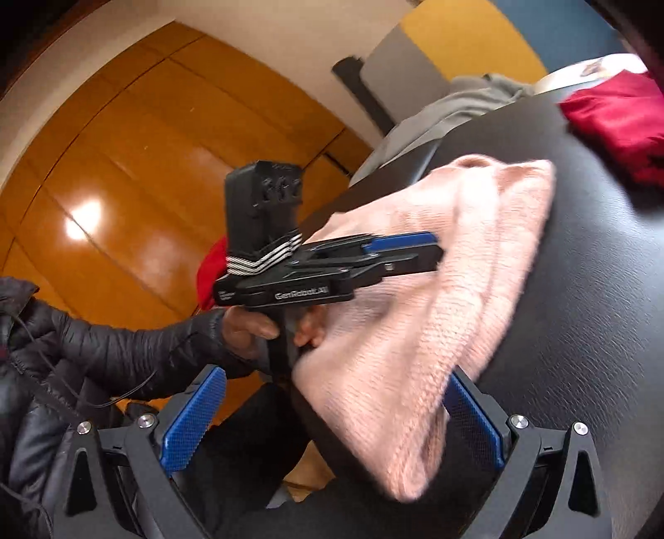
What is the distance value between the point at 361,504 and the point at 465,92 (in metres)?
0.965

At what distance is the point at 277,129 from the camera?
128.8cm

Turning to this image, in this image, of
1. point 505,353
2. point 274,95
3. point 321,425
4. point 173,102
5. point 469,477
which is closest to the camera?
point 469,477

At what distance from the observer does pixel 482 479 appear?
0.265ft

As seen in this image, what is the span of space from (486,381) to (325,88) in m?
1.721

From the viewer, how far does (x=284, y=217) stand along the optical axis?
17.6 cm

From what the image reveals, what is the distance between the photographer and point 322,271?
0.143 metres

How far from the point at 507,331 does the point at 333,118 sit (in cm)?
177.6

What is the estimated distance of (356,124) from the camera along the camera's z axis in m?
1.445

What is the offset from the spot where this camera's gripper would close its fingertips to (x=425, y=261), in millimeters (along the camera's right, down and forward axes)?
(56, -53, 23)

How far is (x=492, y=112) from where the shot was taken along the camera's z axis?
1.015 ft

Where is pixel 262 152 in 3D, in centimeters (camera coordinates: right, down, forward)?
(-39.0, -75.4, 125.2)

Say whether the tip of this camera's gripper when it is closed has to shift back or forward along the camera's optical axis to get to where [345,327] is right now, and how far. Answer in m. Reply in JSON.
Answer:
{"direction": "forward", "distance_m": 0.075}

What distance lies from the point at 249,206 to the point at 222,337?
15.5cm

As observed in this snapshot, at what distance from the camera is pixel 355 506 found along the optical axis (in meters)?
0.120

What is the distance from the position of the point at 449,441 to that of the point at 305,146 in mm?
1576

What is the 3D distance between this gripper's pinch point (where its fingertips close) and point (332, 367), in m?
0.056

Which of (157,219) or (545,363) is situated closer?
(545,363)

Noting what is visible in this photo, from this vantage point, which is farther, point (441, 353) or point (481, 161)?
point (481, 161)

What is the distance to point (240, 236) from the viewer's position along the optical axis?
15.9 centimetres

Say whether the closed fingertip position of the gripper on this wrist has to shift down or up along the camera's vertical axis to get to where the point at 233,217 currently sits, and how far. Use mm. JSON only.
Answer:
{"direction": "up", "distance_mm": 83}

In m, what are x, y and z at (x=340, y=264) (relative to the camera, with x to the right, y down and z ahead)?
(0.005, -0.013, 0.145)

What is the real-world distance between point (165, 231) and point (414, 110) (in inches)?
50.54

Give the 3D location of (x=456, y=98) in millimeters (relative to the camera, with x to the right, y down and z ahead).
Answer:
(399, -610, 587)

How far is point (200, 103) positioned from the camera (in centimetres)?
107.6

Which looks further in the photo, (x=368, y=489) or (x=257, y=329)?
(x=257, y=329)

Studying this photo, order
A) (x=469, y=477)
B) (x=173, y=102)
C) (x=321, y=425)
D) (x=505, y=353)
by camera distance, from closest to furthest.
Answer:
(x=469, y=477)
(x=505, y=353)
(x=321, y=425)
(x=173, y=102)
